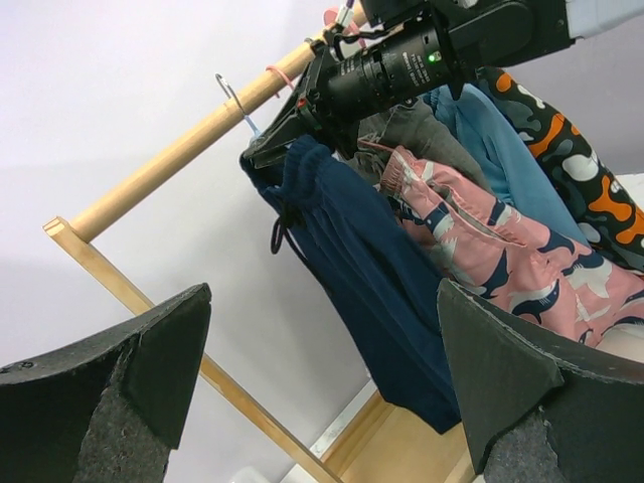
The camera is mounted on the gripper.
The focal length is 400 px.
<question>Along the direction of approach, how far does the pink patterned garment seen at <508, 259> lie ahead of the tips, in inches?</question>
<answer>about 5.8 in</answer>
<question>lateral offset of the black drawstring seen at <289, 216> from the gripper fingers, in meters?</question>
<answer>left by 0.039 m</answer>
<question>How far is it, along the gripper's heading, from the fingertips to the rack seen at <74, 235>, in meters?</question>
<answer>about 0.172 m</answer>
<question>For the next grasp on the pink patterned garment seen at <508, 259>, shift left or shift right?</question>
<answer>right</answer>
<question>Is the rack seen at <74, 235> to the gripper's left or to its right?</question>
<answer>left</answer>
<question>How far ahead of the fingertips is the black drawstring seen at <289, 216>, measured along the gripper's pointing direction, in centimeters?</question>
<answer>about 21.2 cm</answer>
